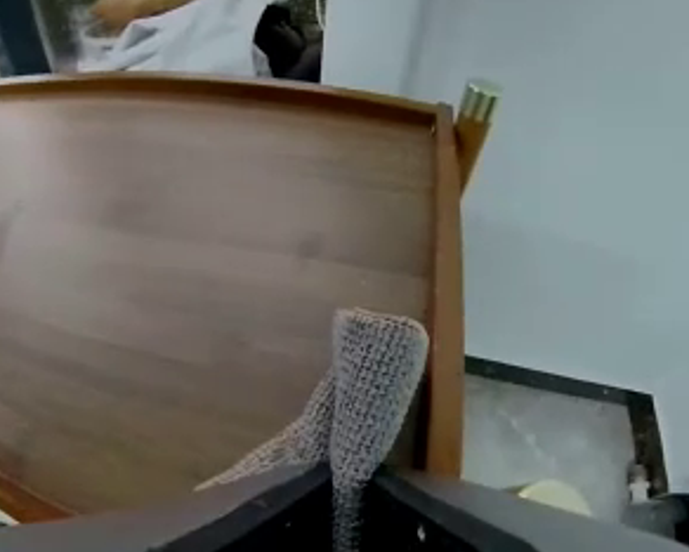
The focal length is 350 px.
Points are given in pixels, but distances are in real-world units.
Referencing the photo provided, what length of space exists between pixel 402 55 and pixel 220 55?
8.83 inches

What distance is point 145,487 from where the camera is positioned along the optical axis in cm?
10.1

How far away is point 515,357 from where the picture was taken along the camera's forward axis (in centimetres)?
76.4

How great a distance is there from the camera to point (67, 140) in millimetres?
220

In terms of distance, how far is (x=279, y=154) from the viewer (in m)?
0.214

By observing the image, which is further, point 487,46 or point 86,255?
point 487,46

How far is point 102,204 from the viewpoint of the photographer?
182 mm

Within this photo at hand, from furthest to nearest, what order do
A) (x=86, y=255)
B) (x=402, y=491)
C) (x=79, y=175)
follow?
(x=79, y=175) → (x=86, y=255) → (x=402, y=491)

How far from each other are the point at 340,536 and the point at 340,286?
3.85 inches

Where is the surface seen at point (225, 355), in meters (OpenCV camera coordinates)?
(-0.047, 0.031, 0.134)

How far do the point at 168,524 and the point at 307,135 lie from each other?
0.222 m

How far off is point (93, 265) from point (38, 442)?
0.087 meters

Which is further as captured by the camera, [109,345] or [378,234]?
[378,234]

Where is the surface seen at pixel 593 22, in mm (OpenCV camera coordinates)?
(257, -268, 283)

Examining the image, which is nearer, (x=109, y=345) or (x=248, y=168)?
(x=109, y=345)

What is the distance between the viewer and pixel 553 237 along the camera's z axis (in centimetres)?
50.4

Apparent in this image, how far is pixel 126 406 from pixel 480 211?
1.636 feet

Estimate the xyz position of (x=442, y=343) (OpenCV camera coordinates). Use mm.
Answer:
(36, 25, 126)

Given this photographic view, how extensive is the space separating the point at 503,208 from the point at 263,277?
438mm

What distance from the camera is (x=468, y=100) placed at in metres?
0.207

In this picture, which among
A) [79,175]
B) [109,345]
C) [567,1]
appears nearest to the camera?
[109,345]

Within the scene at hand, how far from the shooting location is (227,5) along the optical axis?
39.9 centimetres

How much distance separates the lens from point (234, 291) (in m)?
0.152
